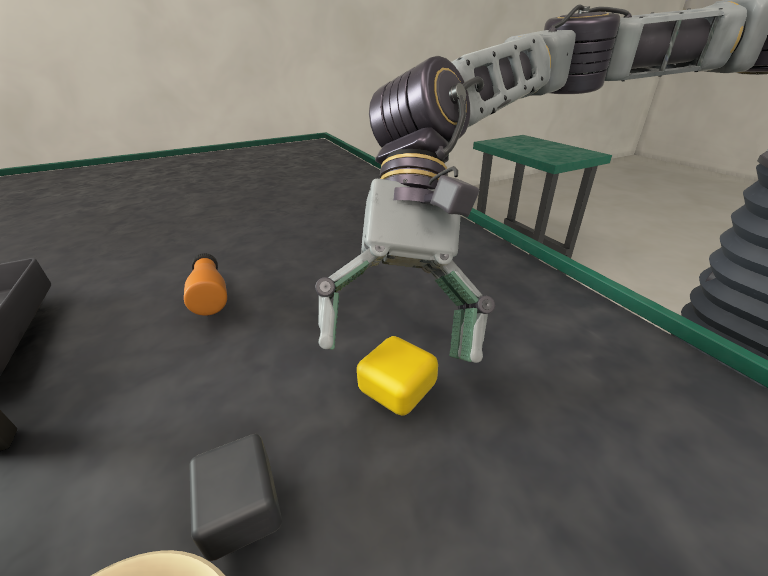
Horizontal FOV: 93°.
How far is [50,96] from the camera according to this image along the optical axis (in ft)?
6.81

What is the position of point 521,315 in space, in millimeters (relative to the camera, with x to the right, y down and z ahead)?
(179, 36, 474)

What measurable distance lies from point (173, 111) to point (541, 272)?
2650mm

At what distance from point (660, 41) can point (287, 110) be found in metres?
2.52

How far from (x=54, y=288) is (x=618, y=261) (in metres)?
2.68

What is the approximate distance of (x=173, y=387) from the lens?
38.7cm

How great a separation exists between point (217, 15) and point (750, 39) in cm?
262.0

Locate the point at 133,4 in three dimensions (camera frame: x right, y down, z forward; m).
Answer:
(-1.406, -1.591, 2.039)

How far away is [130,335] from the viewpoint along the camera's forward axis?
0.46 m

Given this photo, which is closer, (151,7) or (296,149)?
(296,149)

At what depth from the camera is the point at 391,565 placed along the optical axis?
0.814ft

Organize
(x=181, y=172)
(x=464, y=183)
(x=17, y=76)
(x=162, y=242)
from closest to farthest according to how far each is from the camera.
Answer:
(x=464, y=183)
(x=162, y=242)
(x=181, y=172)
(x=17, y=76)

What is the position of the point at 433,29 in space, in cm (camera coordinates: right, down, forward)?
(38.0, -198.5, 279.0)

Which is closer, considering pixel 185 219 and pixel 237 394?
pixel 237 394

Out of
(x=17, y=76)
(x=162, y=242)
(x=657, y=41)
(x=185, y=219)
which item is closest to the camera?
(x=657, y=41)

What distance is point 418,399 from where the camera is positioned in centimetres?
32.5

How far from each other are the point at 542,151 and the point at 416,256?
185.0cm

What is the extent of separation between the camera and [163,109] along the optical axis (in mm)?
2324

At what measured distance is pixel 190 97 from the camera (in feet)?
7.72

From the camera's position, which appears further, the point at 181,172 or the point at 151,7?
the point at 151,7

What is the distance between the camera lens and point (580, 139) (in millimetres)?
4014

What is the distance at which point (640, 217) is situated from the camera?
9.521ft

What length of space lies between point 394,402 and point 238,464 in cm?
12.8
